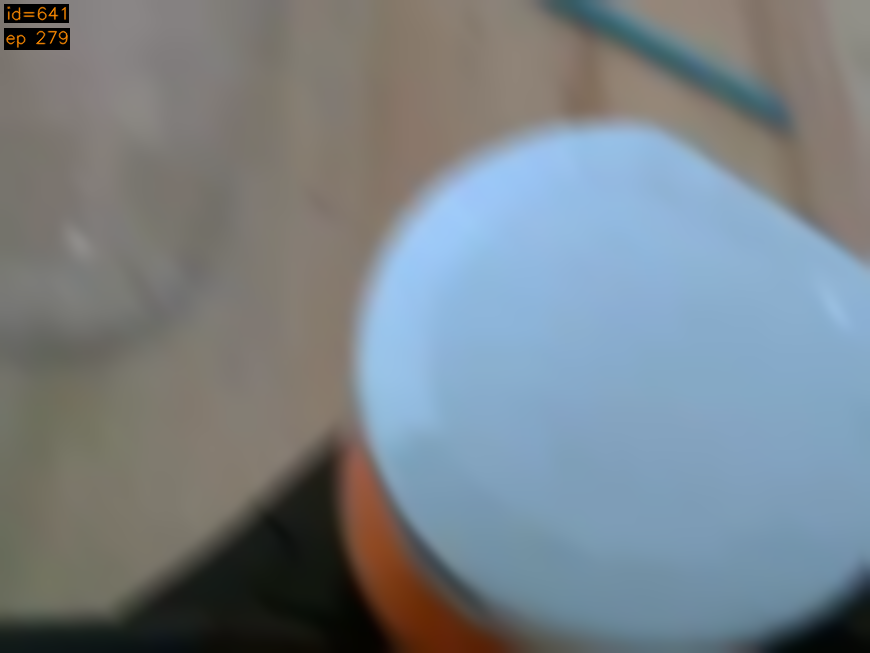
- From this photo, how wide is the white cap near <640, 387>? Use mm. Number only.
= 35
